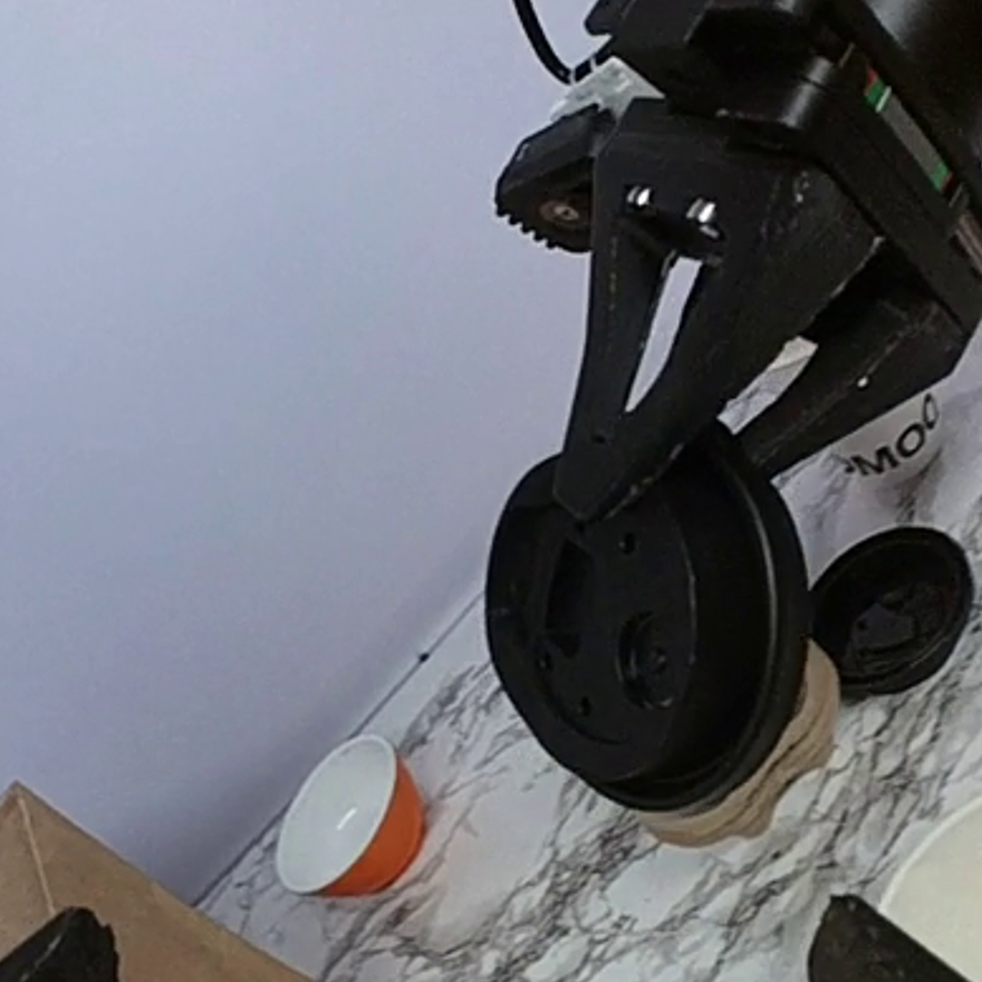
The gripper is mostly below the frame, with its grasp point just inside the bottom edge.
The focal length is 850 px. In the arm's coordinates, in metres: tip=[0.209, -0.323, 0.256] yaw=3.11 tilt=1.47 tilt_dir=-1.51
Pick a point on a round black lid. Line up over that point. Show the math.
Round black lid: at (647, 627)
Going straight down, the gripper lands: below the image
Gap right in the image: about 0.021 m
Gap up in the image: about 0.074 m
Image right, in the arm's axes = (cos(yaw), sin(yaw)) = (cos(3.11), sin(3.11)) = (-1.000, 0.032)
Image up, in the arm's axes = (-sin(yaw), cos(yaw)) = (-0.032, -1.000)
Move = gap right * image right + gap up * image up = 0.021 * (-1.000, 0.032) + 0.074 * (-0.032, -1.000) = (-0.023, -0.073) m
Goal = tip + move = (0.209, -0.323) + (-0.023, -0.073) = (0.186, -0.396) m
Length of the move = sqrt((-0.023)^2 + (-0.073)^2) = 0.077 m
Lined up to begin with (within 0.02 m)? 0.077 >= 0.02, so no
